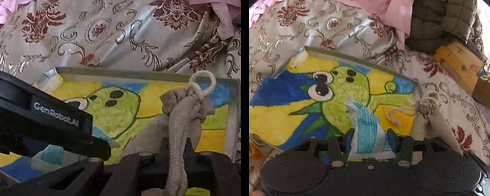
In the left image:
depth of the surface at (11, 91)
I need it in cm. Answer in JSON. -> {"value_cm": 13.9}
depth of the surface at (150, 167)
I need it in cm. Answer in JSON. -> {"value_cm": 9.4}
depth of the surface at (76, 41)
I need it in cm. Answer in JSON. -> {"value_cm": 52.1}
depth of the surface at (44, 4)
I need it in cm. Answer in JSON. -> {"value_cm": 65.4}
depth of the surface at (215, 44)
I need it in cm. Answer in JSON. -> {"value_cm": 47.7}
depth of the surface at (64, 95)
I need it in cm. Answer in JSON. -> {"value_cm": 42.6}
